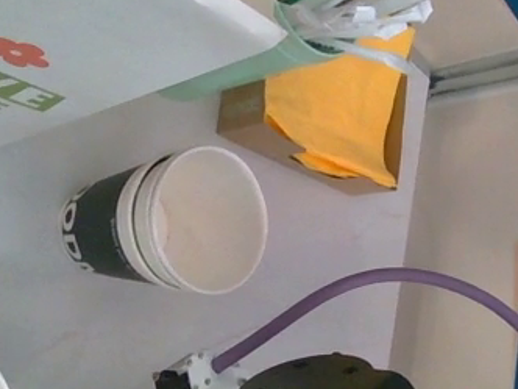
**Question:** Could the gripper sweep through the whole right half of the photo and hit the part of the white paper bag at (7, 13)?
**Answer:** No

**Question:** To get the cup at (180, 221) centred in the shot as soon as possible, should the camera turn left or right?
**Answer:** Left

